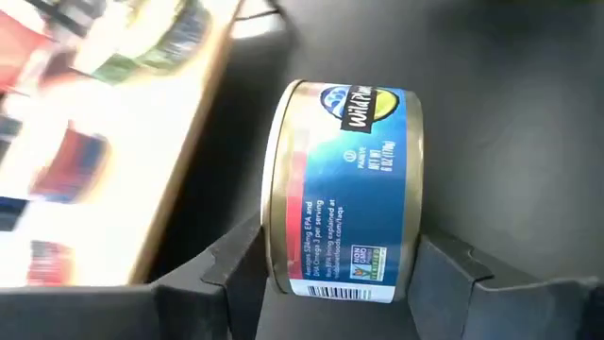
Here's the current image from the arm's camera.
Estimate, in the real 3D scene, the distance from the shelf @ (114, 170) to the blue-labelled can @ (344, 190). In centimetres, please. The distance is about 24.9 centimetres.
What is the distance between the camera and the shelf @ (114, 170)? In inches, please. 10.2 inches.
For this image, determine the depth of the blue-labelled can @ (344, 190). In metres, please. The depth is 0.081 metres.
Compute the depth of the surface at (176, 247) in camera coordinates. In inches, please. The surface at (176, 247) sits about 9.8 inches away.
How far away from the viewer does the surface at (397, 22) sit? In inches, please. About 8.8 inches.
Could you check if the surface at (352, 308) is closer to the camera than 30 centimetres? yes
